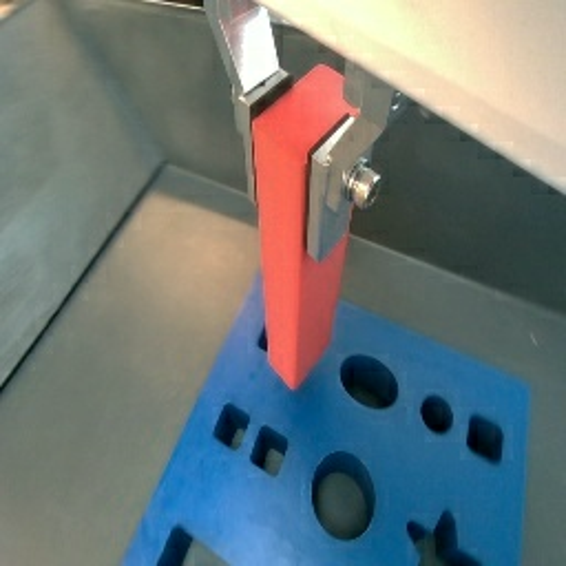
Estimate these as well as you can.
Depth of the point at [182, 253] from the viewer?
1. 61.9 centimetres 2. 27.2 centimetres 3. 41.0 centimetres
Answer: 3
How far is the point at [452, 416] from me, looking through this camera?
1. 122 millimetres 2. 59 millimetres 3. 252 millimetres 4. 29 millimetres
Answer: 3
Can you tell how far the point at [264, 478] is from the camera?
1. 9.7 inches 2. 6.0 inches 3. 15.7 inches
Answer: 1
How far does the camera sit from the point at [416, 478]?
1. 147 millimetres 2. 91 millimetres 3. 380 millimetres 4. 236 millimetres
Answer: 4
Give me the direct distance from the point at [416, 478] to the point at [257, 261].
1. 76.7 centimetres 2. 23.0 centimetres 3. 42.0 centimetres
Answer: 2
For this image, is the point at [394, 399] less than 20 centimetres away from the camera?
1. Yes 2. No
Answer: 2
